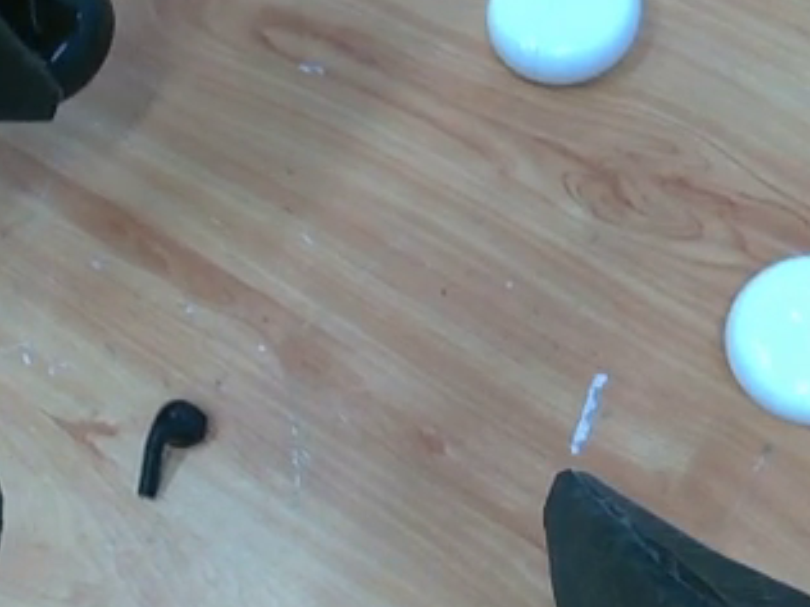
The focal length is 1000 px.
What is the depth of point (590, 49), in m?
0.318
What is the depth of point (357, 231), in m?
0.333
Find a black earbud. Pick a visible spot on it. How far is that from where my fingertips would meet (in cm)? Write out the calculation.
Where the fingertips would meet: at (269, 498), depth ≈ 14.9 cm
Black earbud: at (180, 423), depth ≈ 31.4 cm
Ahead = object depth − fingertip depth = 31.4 − 14.9 = 16.5 cm
Right of the fingertips ≈ -3.5 cm
Down from the fingertips ≈ -0.2 cm
Total distance = √(ahead² + right² + down²) = √(16.5² + (-3.5)² + (-0.2)²) = 16.9 cm
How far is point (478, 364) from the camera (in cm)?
31.1
